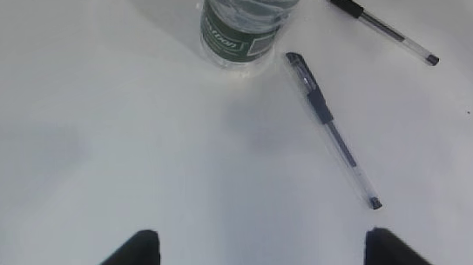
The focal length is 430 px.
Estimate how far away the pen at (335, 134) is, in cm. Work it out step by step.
Real size ≈ 15.0 cm
Edges: (291, 52), (375, 209)
Size in pixels = √((375 - 291)² + (209 - 52)²) = 178 px
Distance = focal length · real size / size in pixels = 430 · 15.0 / 178 = 36.2 cm
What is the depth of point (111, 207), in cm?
31.7
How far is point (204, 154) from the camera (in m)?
0.337
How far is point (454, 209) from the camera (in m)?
0.371
